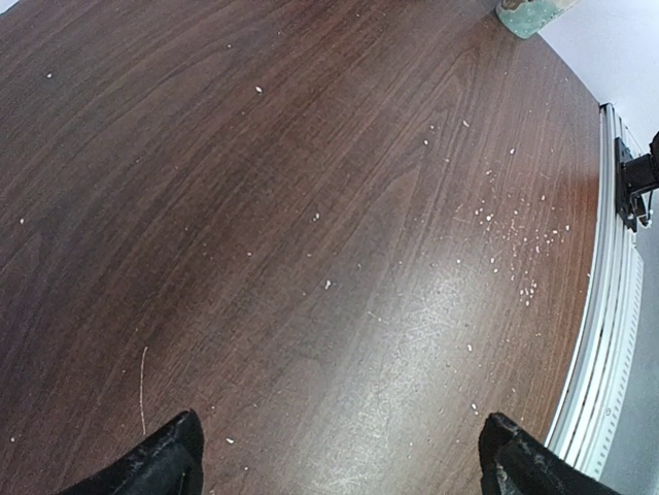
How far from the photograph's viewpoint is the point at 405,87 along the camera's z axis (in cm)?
30.1

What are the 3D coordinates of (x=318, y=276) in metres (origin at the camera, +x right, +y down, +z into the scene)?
(-0.013, 0.013, 0.232)

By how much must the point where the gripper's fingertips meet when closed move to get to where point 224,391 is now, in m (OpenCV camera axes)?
(-0.071, 0.029, 0.102)

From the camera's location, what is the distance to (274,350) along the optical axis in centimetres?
21.1

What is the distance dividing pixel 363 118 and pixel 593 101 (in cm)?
55.1

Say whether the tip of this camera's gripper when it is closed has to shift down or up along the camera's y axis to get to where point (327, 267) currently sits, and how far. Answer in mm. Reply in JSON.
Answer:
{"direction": "up", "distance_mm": 46}

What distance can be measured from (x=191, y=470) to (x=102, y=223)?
0.564 ft

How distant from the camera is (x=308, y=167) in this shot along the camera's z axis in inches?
9.68

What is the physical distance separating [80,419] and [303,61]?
31.6 centimetres

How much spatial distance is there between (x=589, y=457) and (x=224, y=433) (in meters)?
0.421

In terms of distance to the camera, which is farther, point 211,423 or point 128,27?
point 128,27

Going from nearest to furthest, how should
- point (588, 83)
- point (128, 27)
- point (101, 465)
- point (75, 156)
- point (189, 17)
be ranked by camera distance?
point (101, 465), point (75, 156), point (128, 27), point (189, 17), point (588, 83)

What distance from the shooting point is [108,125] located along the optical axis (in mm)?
198

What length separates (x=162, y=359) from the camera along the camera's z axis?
0.607 ft

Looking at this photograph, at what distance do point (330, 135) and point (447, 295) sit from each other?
0.156 m

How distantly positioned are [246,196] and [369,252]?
0.311 ft

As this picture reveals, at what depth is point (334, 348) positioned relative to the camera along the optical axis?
0.225m

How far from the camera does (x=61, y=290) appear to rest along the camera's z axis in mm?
168

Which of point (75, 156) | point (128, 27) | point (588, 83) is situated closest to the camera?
point (75, 156)

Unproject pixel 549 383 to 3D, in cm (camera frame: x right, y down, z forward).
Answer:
(21.6, 12.8, 29.5)

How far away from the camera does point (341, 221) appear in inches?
9.69

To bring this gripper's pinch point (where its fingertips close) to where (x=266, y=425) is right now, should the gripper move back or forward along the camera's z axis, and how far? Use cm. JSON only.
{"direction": "forward", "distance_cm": 10.6}

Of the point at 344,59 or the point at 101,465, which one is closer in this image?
the point at 101,465

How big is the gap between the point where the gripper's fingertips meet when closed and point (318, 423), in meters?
0.131

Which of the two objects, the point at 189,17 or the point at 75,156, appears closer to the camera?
the point at 75,156

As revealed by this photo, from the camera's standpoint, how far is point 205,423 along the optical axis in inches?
7.31

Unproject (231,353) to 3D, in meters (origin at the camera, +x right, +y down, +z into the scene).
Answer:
(-0.066, 0.059, 0.201)
